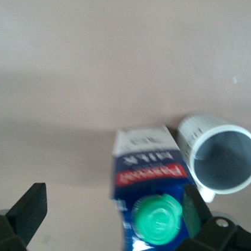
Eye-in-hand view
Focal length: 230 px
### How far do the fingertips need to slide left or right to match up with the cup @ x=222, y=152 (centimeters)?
14cm to the right

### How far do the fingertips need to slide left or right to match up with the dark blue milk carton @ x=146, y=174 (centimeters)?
3cm to the right

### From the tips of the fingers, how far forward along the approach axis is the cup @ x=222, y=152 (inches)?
7in

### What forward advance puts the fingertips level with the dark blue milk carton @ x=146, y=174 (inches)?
2in

